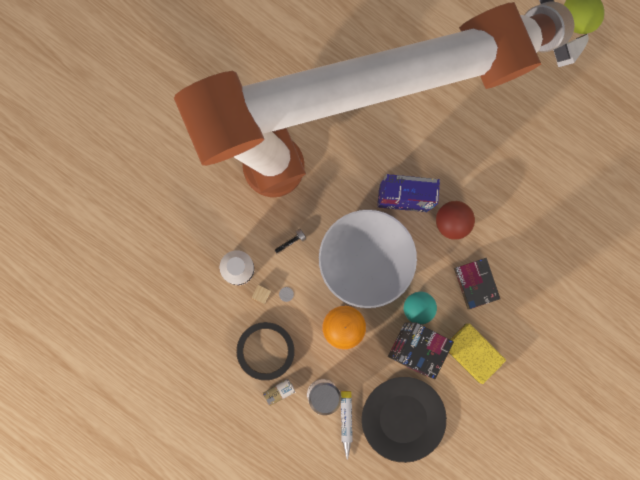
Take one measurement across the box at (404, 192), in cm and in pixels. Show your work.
Real span ≈ 10.2 cm
Endpoints: (379, 190), (438, 196)
Span in the image = √((438 - 379)² + (196 - 190)²) = 59 px
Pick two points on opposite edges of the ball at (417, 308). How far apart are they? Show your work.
Real span ≈ 5.4 cm
Endpoints: (404, 308), (436, 308)
Span in the image = 436 - 404 = 32 px
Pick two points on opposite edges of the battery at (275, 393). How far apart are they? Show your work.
Real span ≈ 4.9 cm
Endpoints: (266, 399), (292, 385)
Span in the image = √((292 - 266)² + (399 - 385)²) = 30 px
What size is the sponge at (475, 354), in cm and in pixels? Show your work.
Real span ≈ 9.3 cm
Endpoints: (455, 334), (493, 372)
Span in the image = √((493 - 455)² + (372 - 334)²) = 54 px
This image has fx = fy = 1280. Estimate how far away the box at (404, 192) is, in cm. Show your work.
Distance = focal length × real span / span in the image = 1280 × 10.2 / 59 = 221.3 cm
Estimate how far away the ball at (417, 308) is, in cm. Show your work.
Distance = focal length × real span / span in the image = 1280 × 5.4 / 32 = 216.0 cm
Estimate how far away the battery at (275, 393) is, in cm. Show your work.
Distance = focal length × real span / span in the image = 1280 × 4.9 / 30 = 209.1 cm
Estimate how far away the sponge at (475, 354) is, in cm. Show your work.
Distance = focal length × real span / span in the image = 1280 × 9.3 / 54 = 220.4 cm
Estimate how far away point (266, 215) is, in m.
2.220
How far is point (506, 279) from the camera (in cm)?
222.5
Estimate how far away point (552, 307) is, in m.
2.224
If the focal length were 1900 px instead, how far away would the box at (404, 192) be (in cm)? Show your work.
Distance = focal length × real span / span in the image = 1900 × 10.2 / 59 = 328.5 cm
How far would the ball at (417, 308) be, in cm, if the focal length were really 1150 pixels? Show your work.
Distance = focal length × real span / span in the image = 1150 × 5.4 / 32 = 194.1 cm
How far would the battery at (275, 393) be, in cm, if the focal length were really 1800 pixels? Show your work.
Distance = focal length × real span / span in the image = 1800 × 4.9 / 30 = 294.0 cm
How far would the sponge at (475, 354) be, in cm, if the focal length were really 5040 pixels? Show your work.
Distance = focal length × real span / span in the image = 5040 × 9.3 / 54 = 868.0 cm
